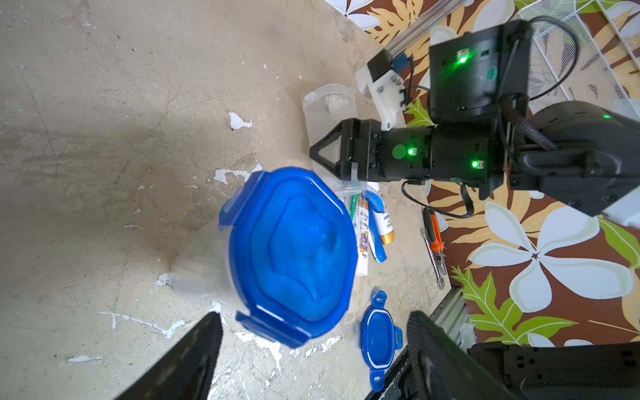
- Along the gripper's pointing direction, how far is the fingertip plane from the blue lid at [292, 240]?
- About 3.2 cm.
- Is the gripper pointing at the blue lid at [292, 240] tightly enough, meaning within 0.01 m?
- No.
